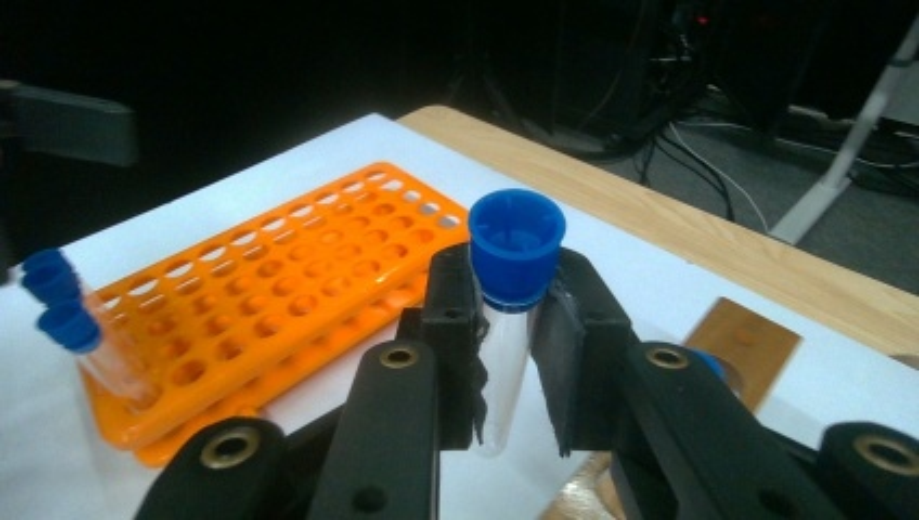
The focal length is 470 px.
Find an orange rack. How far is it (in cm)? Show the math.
Position in the image: (241, 313)
Edge pixels: (90, 400), (449, 199)
Size in pixels = √((449 - 90)² + (400 - 199)²) = 411 px
Actual size ≈ 24.1 cm
Distance = focal length · actual size / size in pixels = 470 · 24.1 / 411 = 27.6 cm
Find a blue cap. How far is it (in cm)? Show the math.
Position in the image: (514, 217)
Edge pixels: (516, 189), (516, 310)
Size in pixels = 310 - 189 = 121 px
Actual size ≈ 1.9 cm
Distance = focal length · actual size / size in pixels = 470 · 1.9 / 121 = 7.4 cm
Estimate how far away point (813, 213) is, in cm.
133.4
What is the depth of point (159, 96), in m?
0.891
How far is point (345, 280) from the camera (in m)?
0.294
